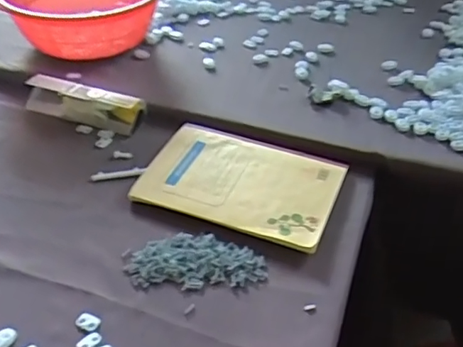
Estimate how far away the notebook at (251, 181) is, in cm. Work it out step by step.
Endpoints: (151, 161), (330, 214)
Physical size ≈ 20.7 cm
Apparent size = √((330 − 151)² + (214 − 161)²) = 187 px
Focal length ≈ 530 px
Depth = focal length × physical size ÷ apparent size = 530 × 20.7 ÷ 187 = 58.7 cm
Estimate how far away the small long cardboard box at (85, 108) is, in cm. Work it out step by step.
Endpoints: (25, 82), (141, 111)
Physical size ≈ 15.2 cm
Apparent size = √((141 − 25)² + (111 − 82)²) = 120 px
Depth = focal length × physical size ÷ apparent size = 530 × 15.2 ÷ 120 = 67.1 cm
